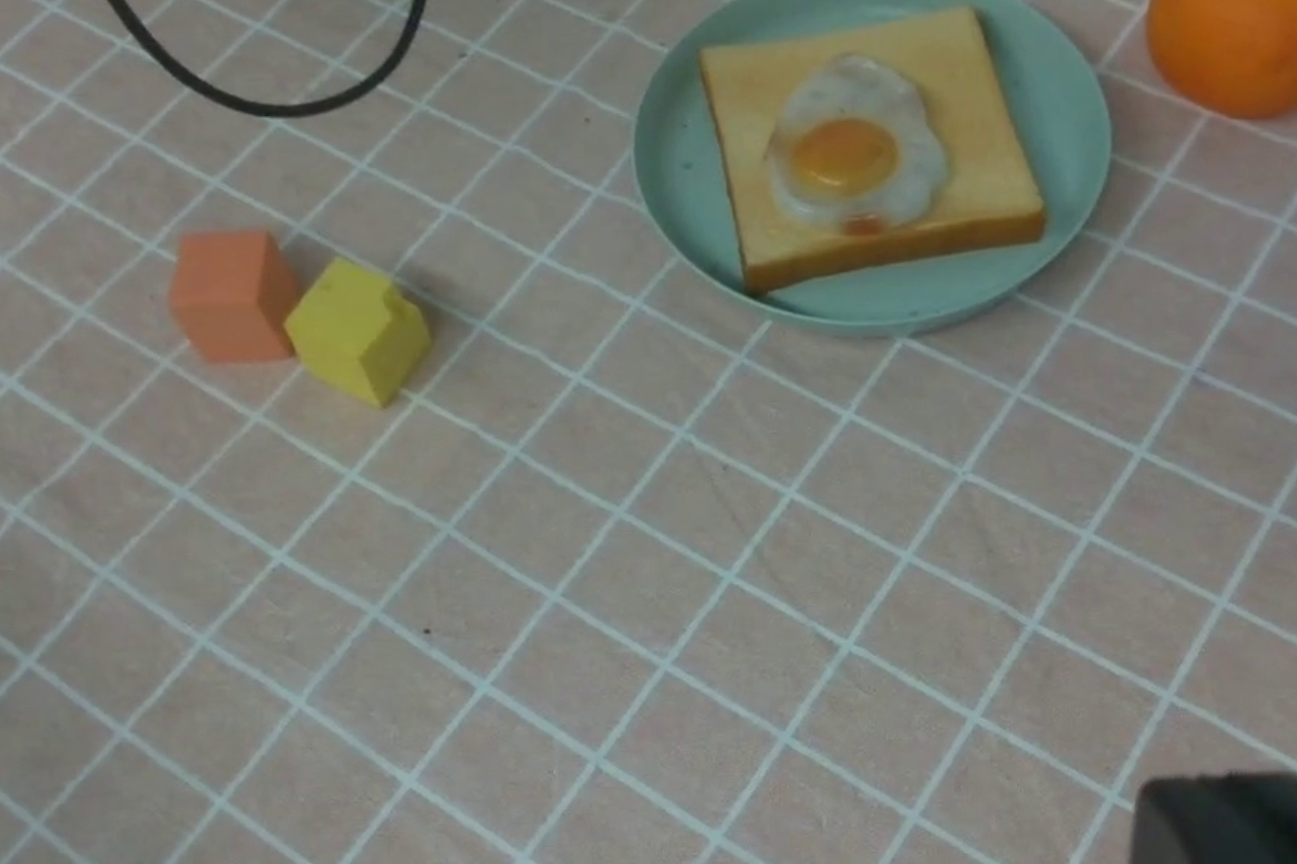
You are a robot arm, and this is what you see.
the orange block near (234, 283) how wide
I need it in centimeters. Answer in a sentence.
The orange block near (234, 283) is approximately 4.7 centimeters in width.
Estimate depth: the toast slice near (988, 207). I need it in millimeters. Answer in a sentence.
Measured from the camera, the toast slice near (988, 207) is 524 millimeters away.
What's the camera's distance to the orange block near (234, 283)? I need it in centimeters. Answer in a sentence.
The distance from the camera to the orange block near (234, 283) is 52.6 centimeters.
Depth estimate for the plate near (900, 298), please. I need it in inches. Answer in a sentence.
From the lens, the plate near (900, 298) is about 21.1 inches away.
